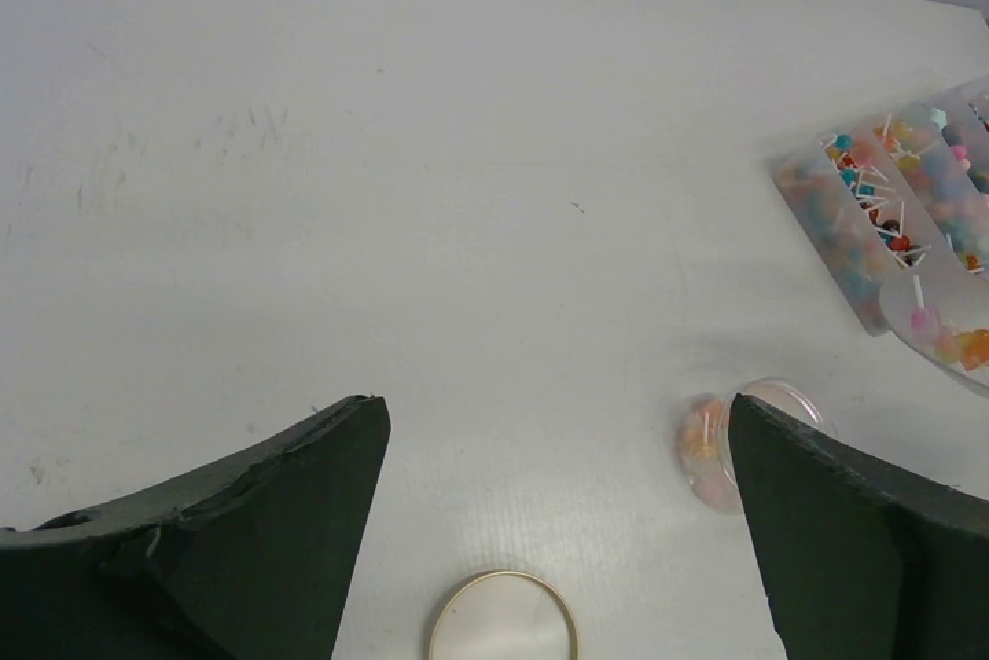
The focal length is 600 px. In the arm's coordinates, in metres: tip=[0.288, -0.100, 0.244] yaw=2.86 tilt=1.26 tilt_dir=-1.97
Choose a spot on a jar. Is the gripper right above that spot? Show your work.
Jar: at (703, 440)
Spot straight below the gripper: (424, 497)
Error right in the image ≈ 0.185 m
Error up in the image ≈ 0.043 m
Image right, in the arm's axes = (cos(yaw), sin(yaw)) = (cos(2.86), sin(2.86)) = (-0.961, 0.278)
Image up, in the arm's axes = (-sin(yaw), cos(yaw)) = (-0.278, -0.961)
Move = error right × image right + error up × image up = 0.185 × (-0.961, 0.278) + 0.043 × (-0.278, -0.961) = (-0.190, 0.010) m
Goal = tip + move = (0.288, -0.100) + (-0.190, 0.010) = (0.098, -0.090) m
Length of the move = √((-0.190)² + 0.010²) = 0.190 m
Lined up (within 0.02 m)? 0.190 ≥ 0.02, so no
